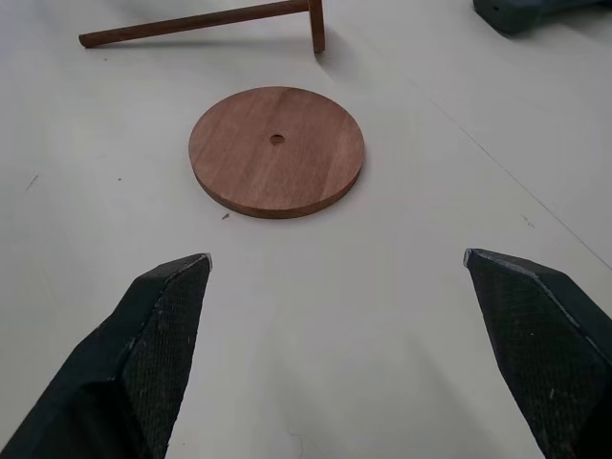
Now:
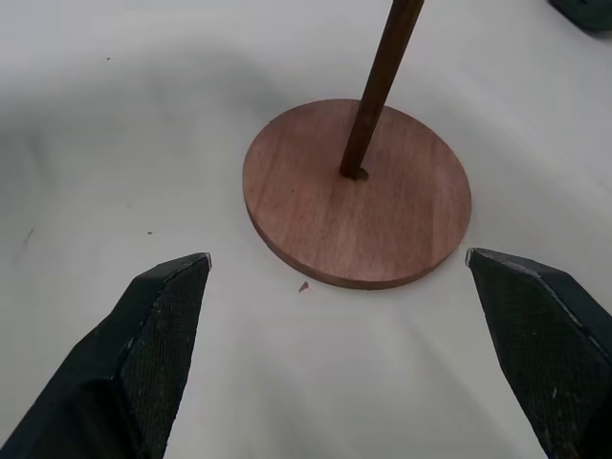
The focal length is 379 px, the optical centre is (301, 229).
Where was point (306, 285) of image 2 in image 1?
[227, 215]
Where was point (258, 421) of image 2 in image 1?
hidden
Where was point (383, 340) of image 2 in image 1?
[276, 250]
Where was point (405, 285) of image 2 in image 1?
[301, 215]
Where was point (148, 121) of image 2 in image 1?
[126, 105]
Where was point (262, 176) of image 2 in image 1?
[203, 140]
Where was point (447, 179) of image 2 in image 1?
[347, 142]
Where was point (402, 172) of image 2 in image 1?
[311, 137]
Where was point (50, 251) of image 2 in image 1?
[46, 190]
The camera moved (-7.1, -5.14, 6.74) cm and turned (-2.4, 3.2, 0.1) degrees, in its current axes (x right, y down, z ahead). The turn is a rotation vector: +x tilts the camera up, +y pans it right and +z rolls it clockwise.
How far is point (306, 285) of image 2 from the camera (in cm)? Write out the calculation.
Same point in image 1: (227, 215)
Lens distortion: small
With the camera's turn undone = (227, 215) rotated by (2.4, -3.2, -0.1) degrees = (205, 199)
Shift in x = 205 - 306 = -101 px
Pixels from centre = 205 - 301 = -96 px
Depth = (focal length · move right - pixels from centre · move ahead) / shift = (379 · (-7.1) - (-96) · 6.74) / (-101) = (-2690.9 - (-647.04)) / (-101) = -2043.86 / (-101) = 20.2 cm
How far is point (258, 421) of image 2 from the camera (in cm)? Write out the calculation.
Same point in image 1: hidden, so can't triangulate
Depth ≈ 15.4 cm
